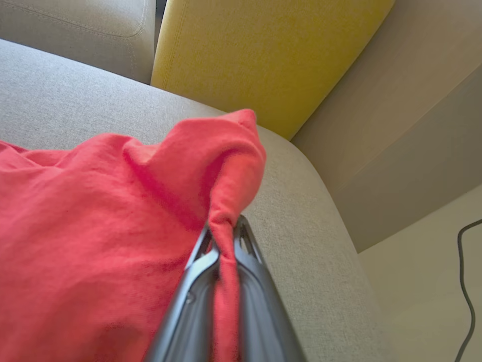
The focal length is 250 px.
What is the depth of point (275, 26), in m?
0.364
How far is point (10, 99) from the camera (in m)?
0.209
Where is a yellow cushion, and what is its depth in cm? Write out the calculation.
Pixel: (254, 54)
Edge pixels: (153, 69), (346, 69)
Size in pixels = 346 - 153 = 193 px
Real size ~ 32.7 cm
Depth = focal length * real size / size in pixels = 250 * 32.7 / 193 = 42.4 cm
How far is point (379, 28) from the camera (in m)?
0.369
